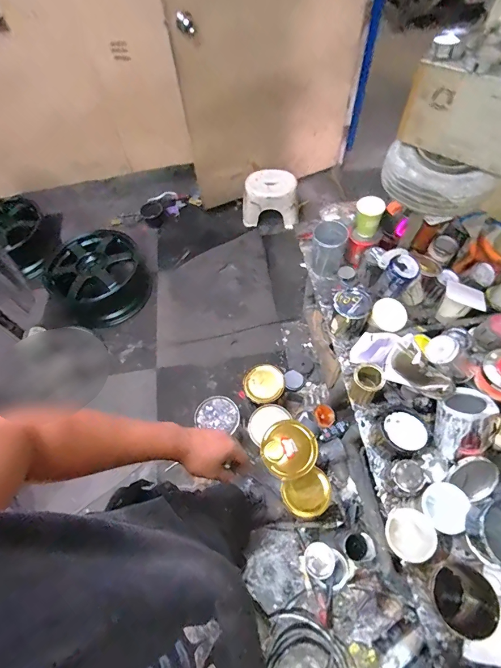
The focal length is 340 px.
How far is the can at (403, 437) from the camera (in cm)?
79.1
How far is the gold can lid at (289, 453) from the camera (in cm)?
100.5
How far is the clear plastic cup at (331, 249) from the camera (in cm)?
108.3
